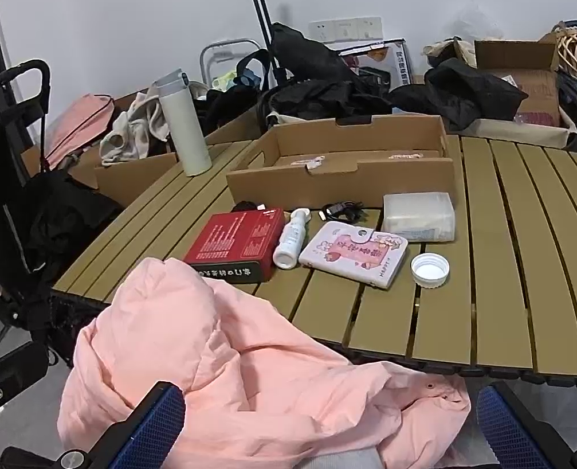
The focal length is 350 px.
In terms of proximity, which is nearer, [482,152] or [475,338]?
[475,338]

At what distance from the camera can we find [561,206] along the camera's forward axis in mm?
398

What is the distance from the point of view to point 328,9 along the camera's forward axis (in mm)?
1052

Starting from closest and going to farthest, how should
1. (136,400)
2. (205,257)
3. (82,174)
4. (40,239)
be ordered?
(136,400) → (205,257) → (40,239) → (82,174)

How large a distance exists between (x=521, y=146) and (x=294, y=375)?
2.014 feet

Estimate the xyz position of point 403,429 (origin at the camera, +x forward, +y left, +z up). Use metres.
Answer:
(0.259, -0.097, -0.167)

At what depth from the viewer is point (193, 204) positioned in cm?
61.1

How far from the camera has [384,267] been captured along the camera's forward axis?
1.151 ft

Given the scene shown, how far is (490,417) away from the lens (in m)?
0.085

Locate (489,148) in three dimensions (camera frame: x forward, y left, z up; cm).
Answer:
(57.4, -37.0, 17.4)

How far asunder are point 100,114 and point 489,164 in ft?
4.862

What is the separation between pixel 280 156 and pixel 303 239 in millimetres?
304

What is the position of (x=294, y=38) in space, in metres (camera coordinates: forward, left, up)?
(0.956, -0.002, 0.601)

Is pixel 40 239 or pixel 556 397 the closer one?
pixel 556 397

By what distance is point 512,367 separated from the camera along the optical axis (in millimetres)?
239

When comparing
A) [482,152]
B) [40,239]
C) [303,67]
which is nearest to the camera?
[482,152]

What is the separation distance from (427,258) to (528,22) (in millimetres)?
1025

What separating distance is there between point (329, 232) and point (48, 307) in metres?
0.837

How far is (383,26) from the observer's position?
1.022m

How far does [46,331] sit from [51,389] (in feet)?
1.072

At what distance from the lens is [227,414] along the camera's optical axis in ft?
0.687

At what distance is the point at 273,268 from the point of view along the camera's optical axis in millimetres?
415

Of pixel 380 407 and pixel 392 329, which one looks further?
pixel 392 329
